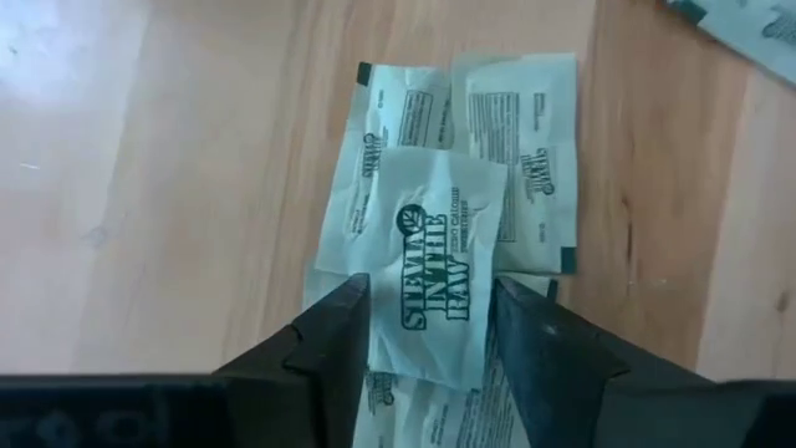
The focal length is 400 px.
Looking at this frame, how far are the fingertips from the top sachet @ 423,311? I need it in millimeters.
5 millimetres.
